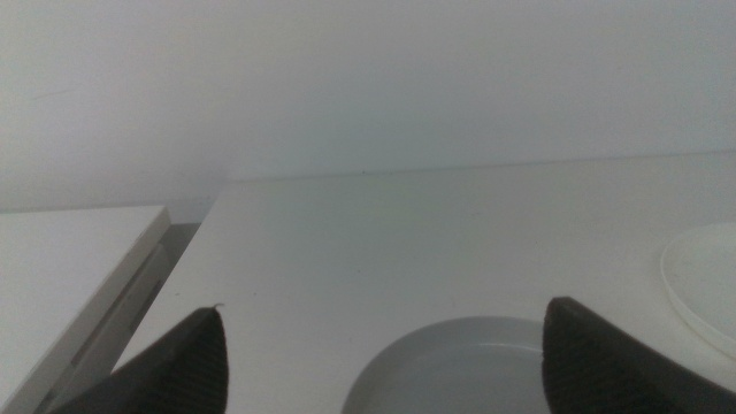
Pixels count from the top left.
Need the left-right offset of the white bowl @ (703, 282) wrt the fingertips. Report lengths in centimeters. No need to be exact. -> 26 cm to the right
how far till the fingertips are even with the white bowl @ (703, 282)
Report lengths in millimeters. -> roughly 258 mm
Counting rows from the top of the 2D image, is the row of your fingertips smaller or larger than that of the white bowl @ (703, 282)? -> larger
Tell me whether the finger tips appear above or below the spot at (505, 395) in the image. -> above
